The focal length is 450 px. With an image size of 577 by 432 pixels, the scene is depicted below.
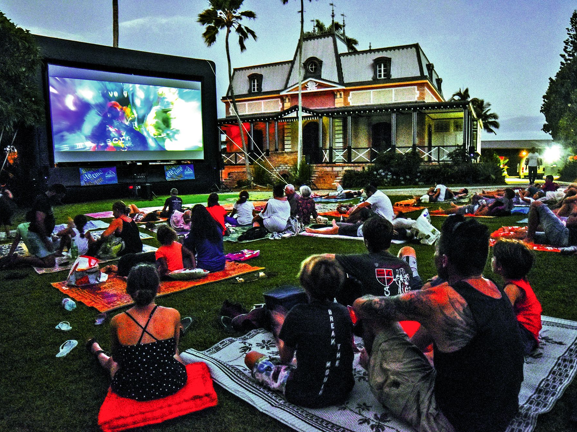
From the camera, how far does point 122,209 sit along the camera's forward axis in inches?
261

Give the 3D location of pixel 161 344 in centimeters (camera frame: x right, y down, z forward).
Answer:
(-79, 80, 278)

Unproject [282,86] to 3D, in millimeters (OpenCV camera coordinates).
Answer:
(-408, -9124, 31374)

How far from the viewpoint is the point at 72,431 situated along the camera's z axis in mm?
2672

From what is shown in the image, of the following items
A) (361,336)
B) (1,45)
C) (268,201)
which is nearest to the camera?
(361,336)

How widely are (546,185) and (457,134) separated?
16.4 m

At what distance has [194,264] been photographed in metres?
6.07

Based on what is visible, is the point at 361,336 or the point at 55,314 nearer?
the point at 361,336

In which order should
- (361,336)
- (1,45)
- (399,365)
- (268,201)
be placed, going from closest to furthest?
(399,365) < (361,336) < (268,201) < (1,45)

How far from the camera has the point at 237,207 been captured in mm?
10051

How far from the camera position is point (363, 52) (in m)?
29.7

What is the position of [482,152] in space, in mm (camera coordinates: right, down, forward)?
(19131, -6294, 44211)

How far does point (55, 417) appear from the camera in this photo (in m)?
2.81

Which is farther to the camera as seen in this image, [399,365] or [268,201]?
[268,201]

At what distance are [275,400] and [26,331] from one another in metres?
2.78

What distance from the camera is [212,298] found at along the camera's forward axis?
16.7 feet

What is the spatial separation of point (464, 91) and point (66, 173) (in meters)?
48.3

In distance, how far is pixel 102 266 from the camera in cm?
695

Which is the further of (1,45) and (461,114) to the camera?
(461,114)

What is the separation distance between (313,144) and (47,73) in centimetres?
1652

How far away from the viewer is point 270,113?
91.5 ft

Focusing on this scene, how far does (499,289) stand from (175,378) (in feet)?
6.57

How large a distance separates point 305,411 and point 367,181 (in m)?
19.1
